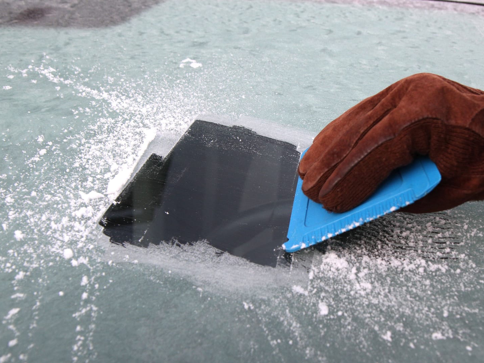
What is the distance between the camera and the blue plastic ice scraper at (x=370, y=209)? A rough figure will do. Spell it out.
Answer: thirty-nine centimetres
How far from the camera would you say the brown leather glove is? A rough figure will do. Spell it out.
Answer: thirty-seven centimetres
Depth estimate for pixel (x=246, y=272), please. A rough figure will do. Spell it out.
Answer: forty centimetres
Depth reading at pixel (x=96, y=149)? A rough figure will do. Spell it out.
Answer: fifty-one centimetres
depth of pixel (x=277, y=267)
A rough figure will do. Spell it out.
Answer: forty-one centimetres
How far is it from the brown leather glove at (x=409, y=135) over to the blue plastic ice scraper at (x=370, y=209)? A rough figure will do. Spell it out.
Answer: seven centimetres
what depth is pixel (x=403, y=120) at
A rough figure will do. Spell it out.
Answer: thirty-seven centimetres
